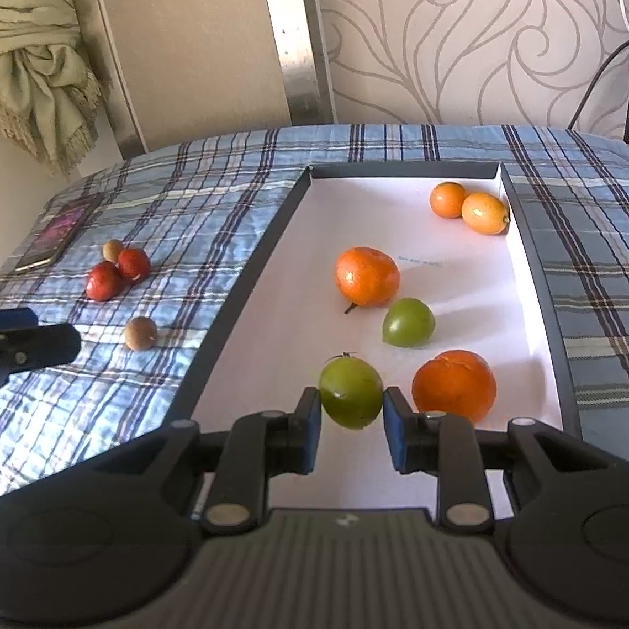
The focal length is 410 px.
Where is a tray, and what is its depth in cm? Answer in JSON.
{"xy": [282, 322], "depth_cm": 26.0}
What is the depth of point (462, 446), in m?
0.079
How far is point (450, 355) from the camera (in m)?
0.187
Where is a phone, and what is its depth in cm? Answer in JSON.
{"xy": [49, 244], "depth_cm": 40.9}
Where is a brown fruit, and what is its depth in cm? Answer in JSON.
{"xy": [141, 332], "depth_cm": 25.8}
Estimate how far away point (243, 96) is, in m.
0.558
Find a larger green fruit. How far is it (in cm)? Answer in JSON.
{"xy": [349, 384], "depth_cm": 13.9}
